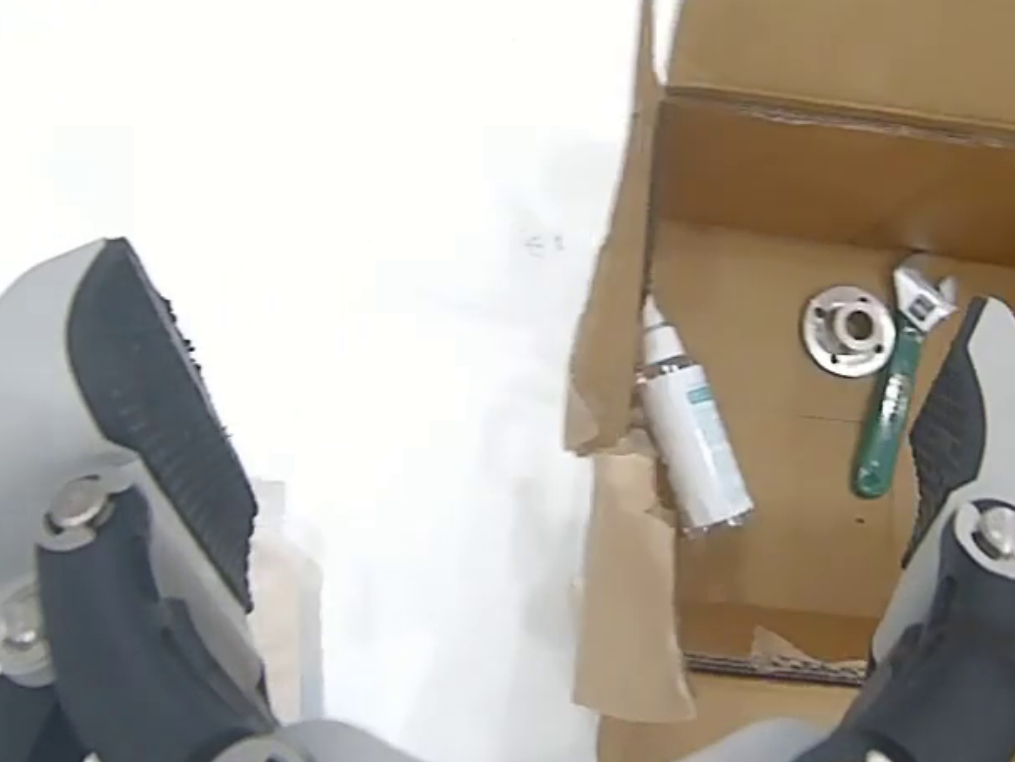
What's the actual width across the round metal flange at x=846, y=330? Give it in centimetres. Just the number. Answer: 5.1
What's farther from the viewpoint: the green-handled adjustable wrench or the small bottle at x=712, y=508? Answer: green-handled adjustable wrench
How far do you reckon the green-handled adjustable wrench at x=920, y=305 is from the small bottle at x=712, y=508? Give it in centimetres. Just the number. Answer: 17.4
